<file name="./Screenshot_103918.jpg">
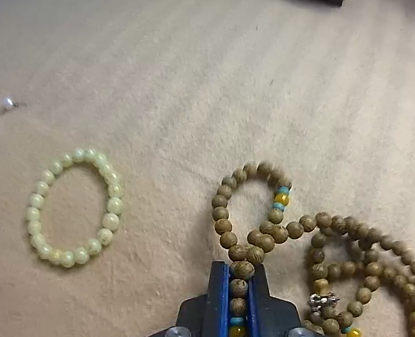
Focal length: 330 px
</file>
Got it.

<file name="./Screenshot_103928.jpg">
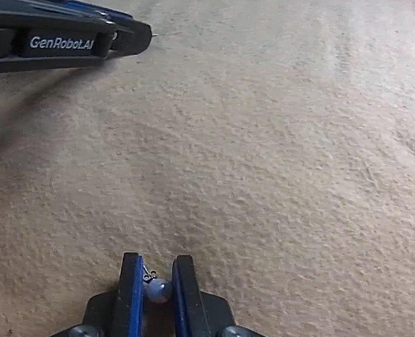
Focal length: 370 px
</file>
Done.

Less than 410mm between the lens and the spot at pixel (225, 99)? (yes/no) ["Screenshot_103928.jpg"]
yes
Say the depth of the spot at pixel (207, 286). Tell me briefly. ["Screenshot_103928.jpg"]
121mm.
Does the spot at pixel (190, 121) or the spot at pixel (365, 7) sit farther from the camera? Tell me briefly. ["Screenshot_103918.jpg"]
That would be the spot at pixel (365, 7).
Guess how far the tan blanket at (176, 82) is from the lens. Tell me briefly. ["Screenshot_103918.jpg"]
Estimated at 188mm.
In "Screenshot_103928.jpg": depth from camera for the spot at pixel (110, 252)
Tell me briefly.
128mm.
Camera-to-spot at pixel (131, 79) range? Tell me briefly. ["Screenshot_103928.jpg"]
Around 180mm.
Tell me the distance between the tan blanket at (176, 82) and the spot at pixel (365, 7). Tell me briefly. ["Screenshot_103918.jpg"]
The distance is about 162mm.
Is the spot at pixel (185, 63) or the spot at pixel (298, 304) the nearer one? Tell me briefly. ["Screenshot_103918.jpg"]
Should be the spot at pixel (298, 304).
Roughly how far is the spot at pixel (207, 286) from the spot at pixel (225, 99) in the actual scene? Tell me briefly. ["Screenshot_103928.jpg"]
Just about 89mm.
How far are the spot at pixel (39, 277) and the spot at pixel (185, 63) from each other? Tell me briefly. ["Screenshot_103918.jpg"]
They're about 147mm apart.
